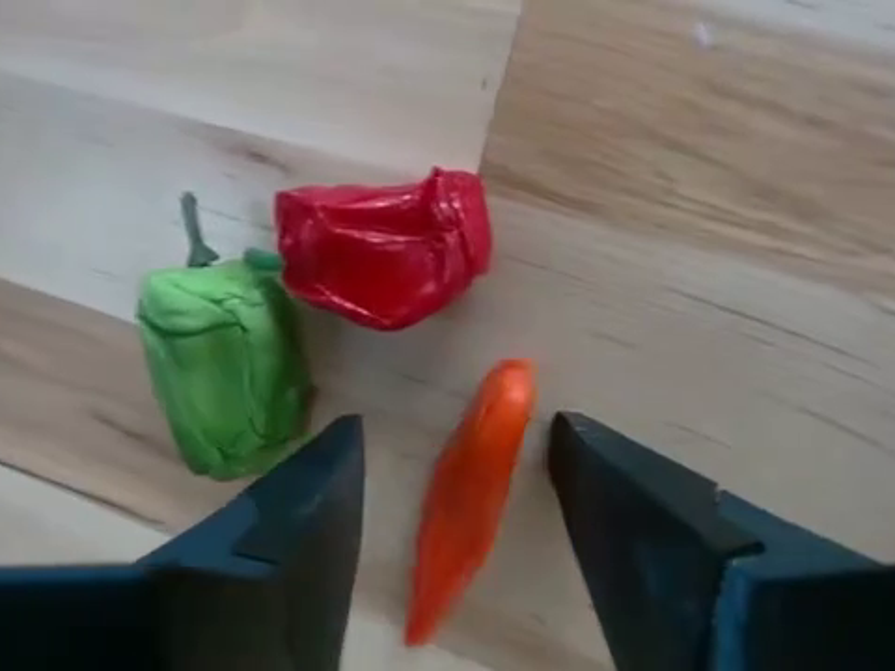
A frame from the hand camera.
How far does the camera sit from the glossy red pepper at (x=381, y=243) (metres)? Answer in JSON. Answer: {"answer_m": 0.090}
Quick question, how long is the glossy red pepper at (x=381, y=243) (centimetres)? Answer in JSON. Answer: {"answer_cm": 3.2}
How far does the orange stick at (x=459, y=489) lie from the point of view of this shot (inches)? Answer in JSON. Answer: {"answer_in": 4.2}
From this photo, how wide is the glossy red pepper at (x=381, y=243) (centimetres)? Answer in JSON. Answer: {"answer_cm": 2.2}
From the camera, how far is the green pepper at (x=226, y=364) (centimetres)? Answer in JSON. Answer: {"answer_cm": 10.1}
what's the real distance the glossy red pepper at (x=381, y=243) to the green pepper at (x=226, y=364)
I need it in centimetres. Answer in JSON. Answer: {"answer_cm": 3.4}
